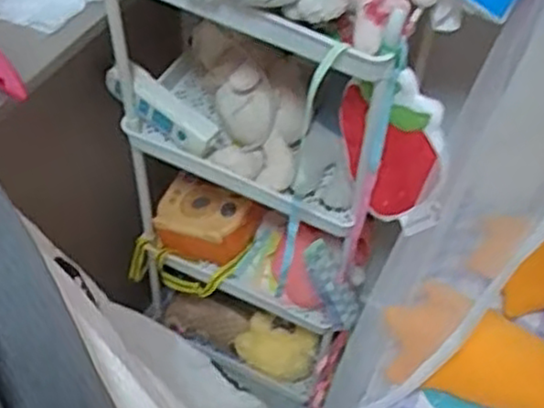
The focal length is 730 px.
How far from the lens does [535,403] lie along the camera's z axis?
2.506 feet

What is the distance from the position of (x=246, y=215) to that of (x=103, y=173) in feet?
0.79

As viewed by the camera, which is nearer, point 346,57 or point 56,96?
point 346,57

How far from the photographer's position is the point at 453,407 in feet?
2.55

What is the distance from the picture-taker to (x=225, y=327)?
1.45 meters

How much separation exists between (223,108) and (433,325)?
429mm

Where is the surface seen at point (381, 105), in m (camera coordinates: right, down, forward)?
(0.118, -0.106, 0.778)

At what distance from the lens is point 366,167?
856 mm

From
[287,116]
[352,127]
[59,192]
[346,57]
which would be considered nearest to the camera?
[346,57]

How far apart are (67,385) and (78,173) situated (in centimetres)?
73.1

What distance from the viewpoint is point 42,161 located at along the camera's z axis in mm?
1110

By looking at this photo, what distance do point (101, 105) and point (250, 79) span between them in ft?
0.79

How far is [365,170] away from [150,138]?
348mm

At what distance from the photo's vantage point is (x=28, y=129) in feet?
3.48

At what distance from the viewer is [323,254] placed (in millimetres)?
1013

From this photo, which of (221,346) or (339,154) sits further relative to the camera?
(221,346)

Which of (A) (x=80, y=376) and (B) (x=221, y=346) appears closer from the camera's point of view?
(A) (x=80, y=376)

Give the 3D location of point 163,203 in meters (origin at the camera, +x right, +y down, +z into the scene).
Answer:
(-0.183, -0.001, 1.237)

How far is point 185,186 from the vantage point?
4.180 feet

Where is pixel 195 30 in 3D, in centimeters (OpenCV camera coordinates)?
(-11.1, -25.1, 106.1)

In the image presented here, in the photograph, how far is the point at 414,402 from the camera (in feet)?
2.57

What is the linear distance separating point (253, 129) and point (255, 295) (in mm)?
350

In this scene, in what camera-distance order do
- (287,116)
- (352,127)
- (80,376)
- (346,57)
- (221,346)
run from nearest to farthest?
(80,376)
(346,57)
(352,127)
(287,116)
(221,346)
